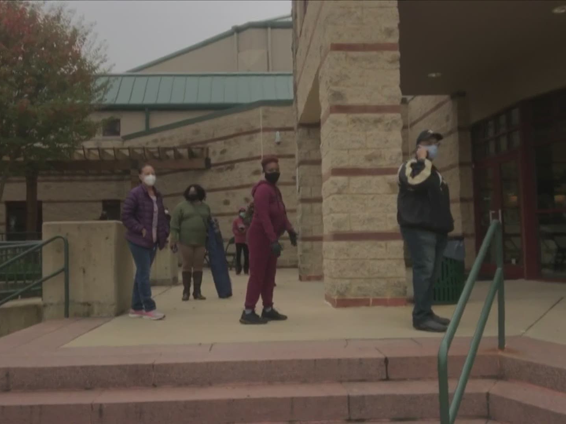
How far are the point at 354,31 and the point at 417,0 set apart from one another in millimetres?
1110

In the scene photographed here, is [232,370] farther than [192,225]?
No

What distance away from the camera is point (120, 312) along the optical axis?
7568 mm

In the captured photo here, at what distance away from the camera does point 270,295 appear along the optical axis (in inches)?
265

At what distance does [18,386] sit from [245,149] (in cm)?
1367

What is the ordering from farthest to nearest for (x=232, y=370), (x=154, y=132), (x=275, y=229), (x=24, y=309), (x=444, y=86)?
(x=154, y=132) → (x=444, y=86) → (x=24, y=309) → (x=275, y=229) → (x=232, y=370)

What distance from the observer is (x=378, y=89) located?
766cm

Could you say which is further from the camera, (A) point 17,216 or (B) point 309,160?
(A) point 17,216

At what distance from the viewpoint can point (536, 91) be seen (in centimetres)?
988

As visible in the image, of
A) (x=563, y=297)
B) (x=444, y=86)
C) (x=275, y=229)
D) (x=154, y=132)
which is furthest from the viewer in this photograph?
(x=154, y=132)

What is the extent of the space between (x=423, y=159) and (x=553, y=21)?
180 inches

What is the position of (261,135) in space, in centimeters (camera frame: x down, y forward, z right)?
(-224, 1741, -62)

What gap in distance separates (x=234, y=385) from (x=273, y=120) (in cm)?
1335

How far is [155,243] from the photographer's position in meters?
7.00

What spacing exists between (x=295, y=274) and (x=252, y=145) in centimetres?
458

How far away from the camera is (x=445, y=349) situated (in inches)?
127

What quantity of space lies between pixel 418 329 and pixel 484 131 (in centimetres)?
703

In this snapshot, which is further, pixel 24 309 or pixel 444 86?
pixel 444 86

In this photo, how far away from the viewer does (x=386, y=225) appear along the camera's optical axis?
756 centimetres

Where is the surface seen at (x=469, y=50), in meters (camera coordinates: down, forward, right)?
(-2.71, 10.05, 3.12)

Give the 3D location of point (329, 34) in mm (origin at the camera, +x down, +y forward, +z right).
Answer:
(-2286, 7690, 592)

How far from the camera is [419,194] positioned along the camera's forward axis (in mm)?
5869

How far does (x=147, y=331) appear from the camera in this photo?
6195 mm
